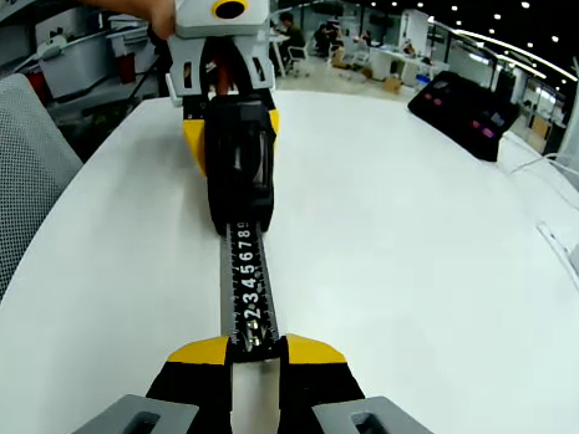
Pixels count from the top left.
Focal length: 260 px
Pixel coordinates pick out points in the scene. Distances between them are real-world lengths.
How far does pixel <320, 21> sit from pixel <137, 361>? 243.2 in.
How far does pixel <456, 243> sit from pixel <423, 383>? 5.5 in.
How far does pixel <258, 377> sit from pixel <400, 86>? 175.8 in.
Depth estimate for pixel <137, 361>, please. 4.5 in.
